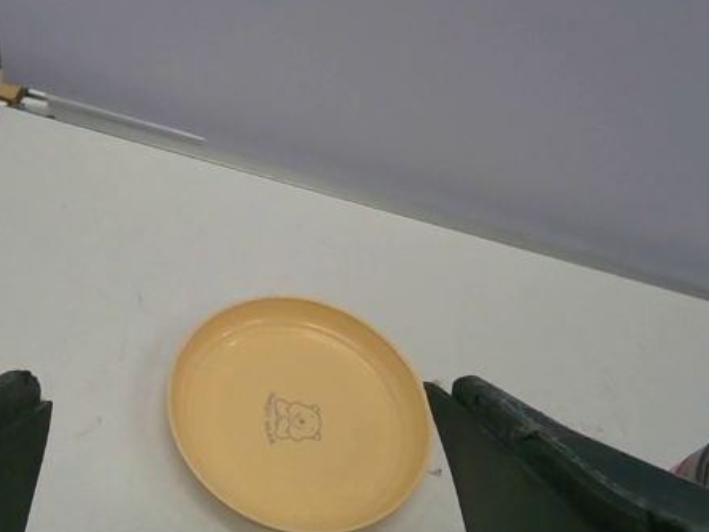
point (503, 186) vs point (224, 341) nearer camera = point (224, 341)
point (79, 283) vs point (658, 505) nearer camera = point (658, 505)
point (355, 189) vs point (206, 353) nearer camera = point (206, 353)
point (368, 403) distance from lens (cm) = 54.7
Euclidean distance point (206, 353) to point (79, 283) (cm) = 12.4
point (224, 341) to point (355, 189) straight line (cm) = 25.4
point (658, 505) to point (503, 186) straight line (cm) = 66.5
